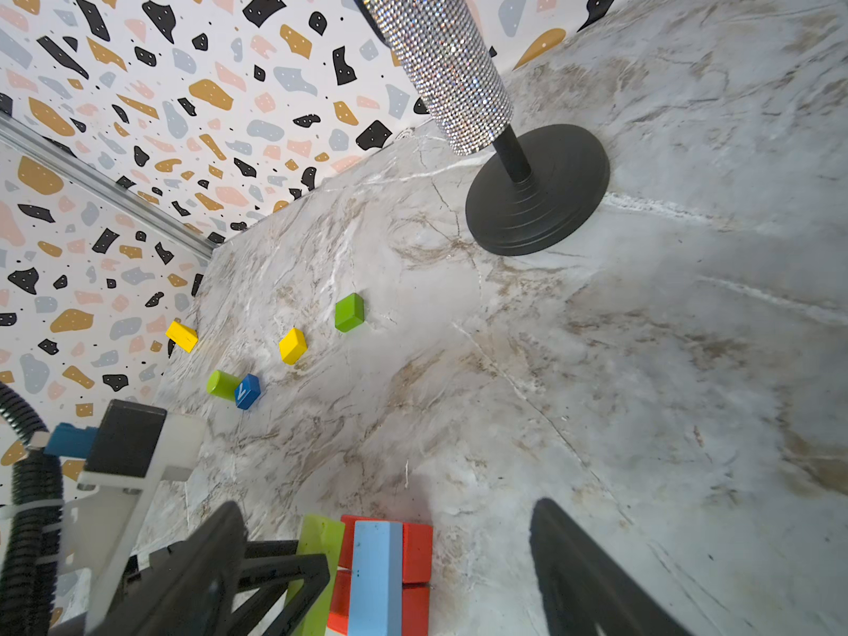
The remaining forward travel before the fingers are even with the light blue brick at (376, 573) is 6 cm.
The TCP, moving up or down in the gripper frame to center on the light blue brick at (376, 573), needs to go 13 cm down.
